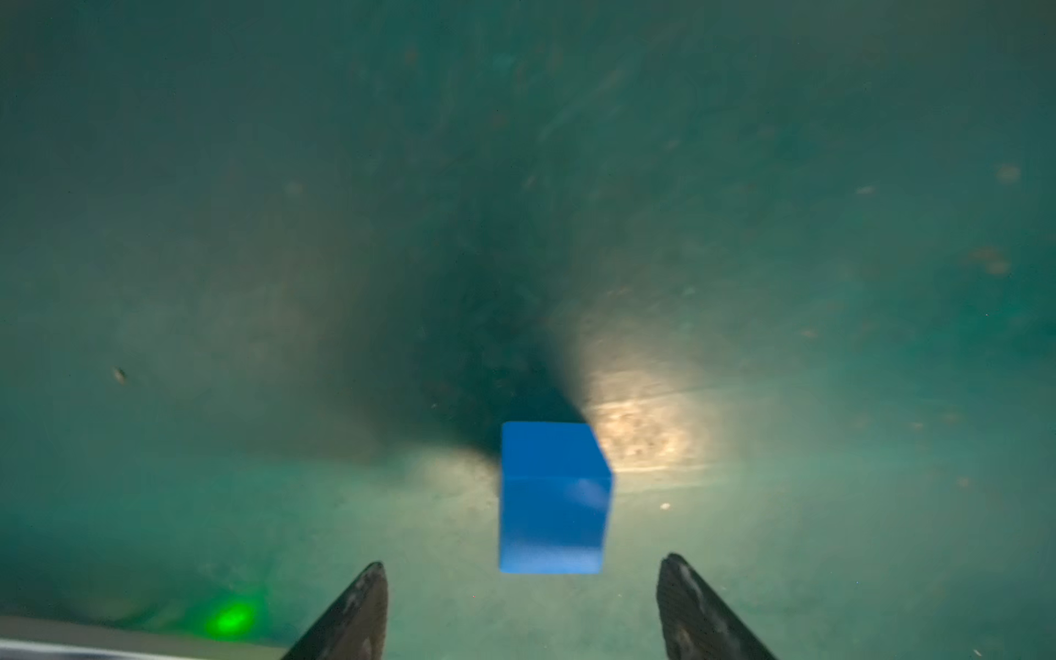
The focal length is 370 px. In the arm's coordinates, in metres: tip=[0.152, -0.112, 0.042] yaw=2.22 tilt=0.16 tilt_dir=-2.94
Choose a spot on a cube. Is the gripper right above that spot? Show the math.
Cube: pixel (551, 496)
Spot straight below the gripper: (517, 553)
Offset right in the image ≈ 0.009 m
Offset up in the image ≈ 0.016 m
Image right, in the arm's axes = (cos(yaw), sin(yaw)) = (cos(2.22), sin(2.22)) = (-0.605, 0.797)
Image up, in the arm's axes = (-sin(yaw), cos(yaw)) = (-0.797, -0.605)
Move = offset right * image right + offset up * image up = 0.009 * (-0.605, 0.797) + 0.016 * (-0.797, -0.605) = (-0.018, -0.003) m
Target = tip + move = (0.152, -0.112) + (-0.018, -0.003) = (0.134, -0.115) m
Length of the move = sqrt((-0.018)^2 + (-0.003)^2) = 0.018 m
Lined up (within 0.02 m)? 0.018 < 0.02, so yes
